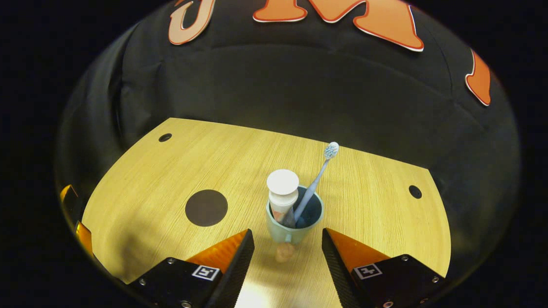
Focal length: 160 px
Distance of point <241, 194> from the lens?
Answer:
27.8 cm
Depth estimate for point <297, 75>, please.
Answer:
31.1 cm
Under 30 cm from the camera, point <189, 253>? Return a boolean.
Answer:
True
